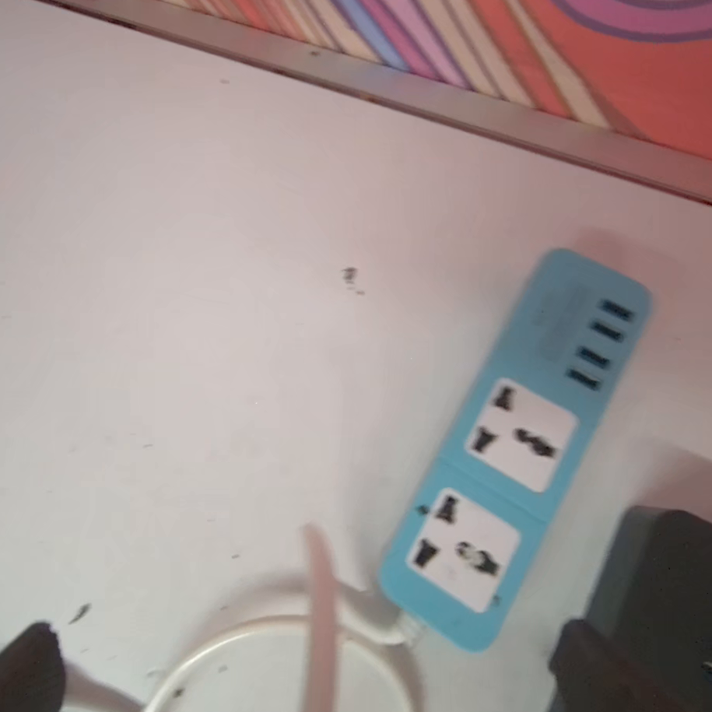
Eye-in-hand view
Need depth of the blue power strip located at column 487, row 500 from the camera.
Maybe 0.215 m.
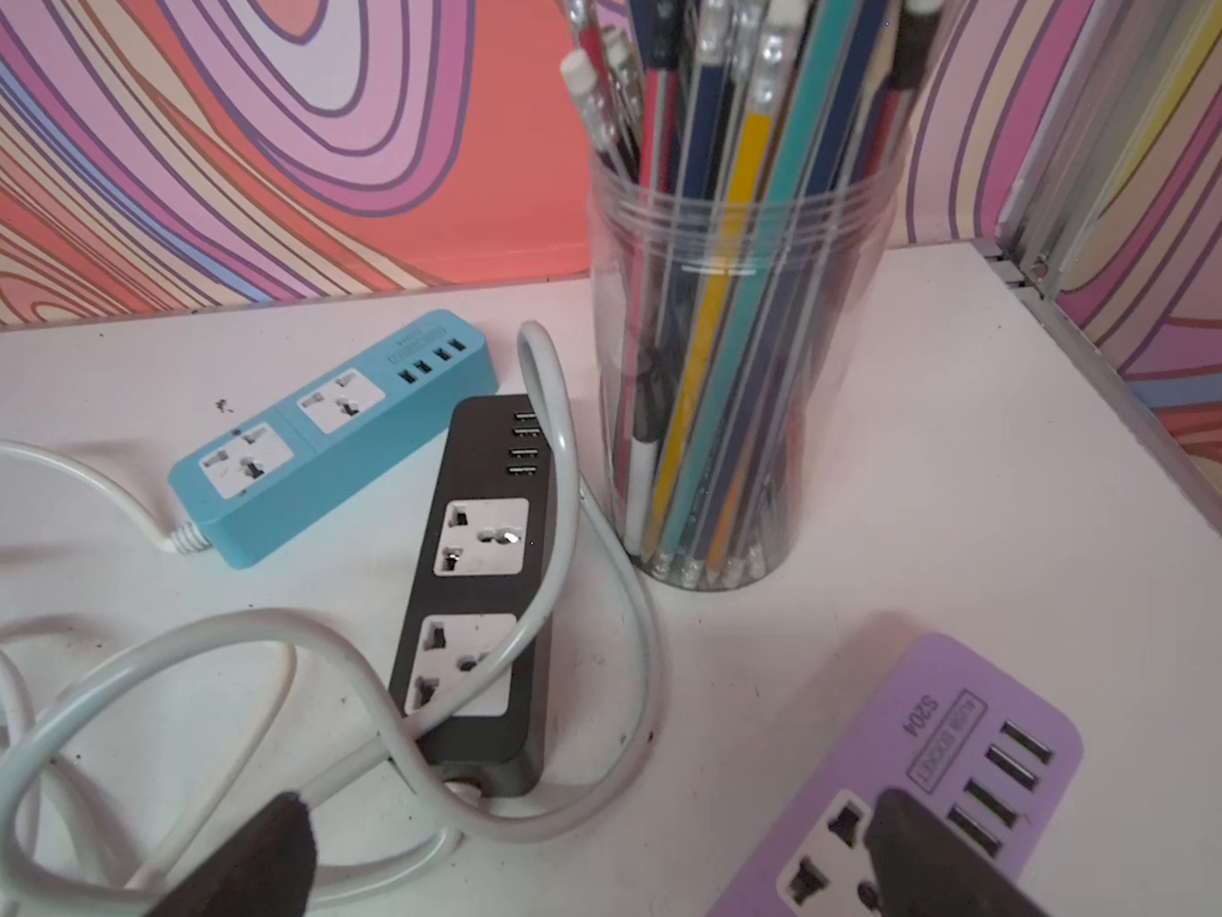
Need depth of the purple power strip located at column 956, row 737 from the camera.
Maybe 0.171 m.
